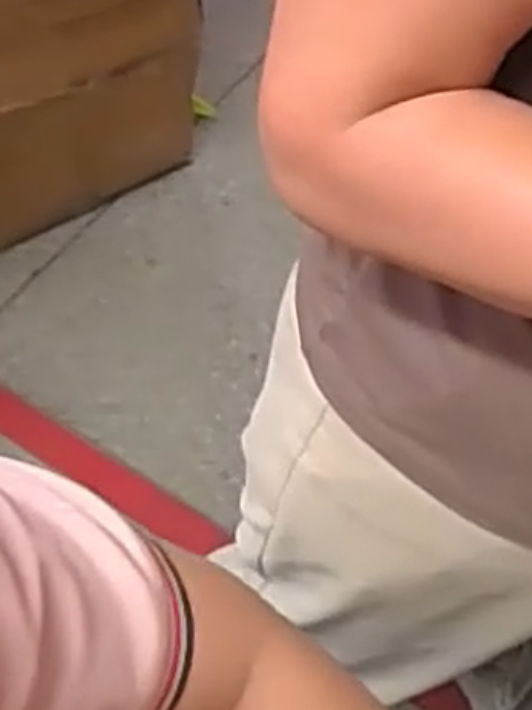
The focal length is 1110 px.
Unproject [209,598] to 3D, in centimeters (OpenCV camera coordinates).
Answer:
(-2.1, 8.7, 41.4)

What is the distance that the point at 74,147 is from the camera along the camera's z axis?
1.56 m

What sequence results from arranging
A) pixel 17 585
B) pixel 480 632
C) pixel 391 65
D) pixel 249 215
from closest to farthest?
pixel 17 585
pixel 391 65
pixel 480 632
pixel 249 215

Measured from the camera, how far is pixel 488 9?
38.0cm

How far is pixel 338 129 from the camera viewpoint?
1.323 ft

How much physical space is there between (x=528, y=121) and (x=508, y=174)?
0.080ft

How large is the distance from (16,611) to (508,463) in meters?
0.28

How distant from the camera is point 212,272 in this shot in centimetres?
166.4

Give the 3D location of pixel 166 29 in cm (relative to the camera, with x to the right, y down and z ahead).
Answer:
(-13.4, -43.6, 145.0)

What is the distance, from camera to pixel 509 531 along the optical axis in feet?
1.86

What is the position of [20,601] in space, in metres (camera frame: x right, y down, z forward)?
(-0.069, 0.069, 0.323)

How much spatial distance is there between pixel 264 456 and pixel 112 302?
100.4 centimetres

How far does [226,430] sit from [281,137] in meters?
1.14

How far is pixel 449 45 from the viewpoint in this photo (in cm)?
38.5

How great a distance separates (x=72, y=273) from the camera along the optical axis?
5.362ft

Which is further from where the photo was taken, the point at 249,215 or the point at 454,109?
the point at 249,215

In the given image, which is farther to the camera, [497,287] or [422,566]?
[422,566]

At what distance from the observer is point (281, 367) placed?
62.9 cm

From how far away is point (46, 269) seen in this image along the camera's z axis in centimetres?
162.4

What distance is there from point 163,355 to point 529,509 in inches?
42.40

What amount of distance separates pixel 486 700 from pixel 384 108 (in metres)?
1.03

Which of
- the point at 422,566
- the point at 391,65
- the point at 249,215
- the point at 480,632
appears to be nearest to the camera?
the point at 391,65
